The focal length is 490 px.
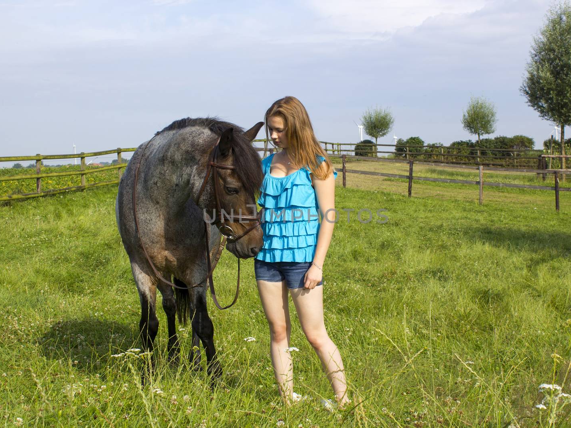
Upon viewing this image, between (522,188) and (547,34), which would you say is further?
(547,34)

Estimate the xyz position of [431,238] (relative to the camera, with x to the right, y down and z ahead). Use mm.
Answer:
(2539, 432, 8425)

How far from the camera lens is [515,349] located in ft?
11.8

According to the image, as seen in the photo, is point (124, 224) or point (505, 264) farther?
point (505, 264)

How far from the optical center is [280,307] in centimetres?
266

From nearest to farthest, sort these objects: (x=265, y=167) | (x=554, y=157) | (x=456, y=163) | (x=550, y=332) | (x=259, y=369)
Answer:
(x=265, y=167) → (x=259, y=369) → (x=550, y=332) → (x=554, y=157) → (x=456, y=163)

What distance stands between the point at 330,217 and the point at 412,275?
3760 mm

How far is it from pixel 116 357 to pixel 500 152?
2985cm

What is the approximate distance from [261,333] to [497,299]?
8.33 feet

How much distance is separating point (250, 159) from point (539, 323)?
3.05 meters

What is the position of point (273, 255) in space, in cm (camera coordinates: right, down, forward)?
(-6, 22, 258)

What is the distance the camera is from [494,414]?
7.04 ft

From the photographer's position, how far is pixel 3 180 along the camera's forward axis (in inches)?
457

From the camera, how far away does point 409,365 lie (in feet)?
10.9

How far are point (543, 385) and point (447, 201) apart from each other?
43.3 ft

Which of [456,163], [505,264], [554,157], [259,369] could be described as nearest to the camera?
[259,369]

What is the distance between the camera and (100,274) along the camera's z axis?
6.13 metres

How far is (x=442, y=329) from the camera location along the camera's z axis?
159 inches

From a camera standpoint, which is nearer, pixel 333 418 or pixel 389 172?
pixel 333 418

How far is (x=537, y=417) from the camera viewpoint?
223 centimetres

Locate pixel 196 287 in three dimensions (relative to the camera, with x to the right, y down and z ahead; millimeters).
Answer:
(-615, 508, 3363)

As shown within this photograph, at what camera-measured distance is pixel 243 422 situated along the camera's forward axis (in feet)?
7.32

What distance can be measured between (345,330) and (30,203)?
974 centimetres
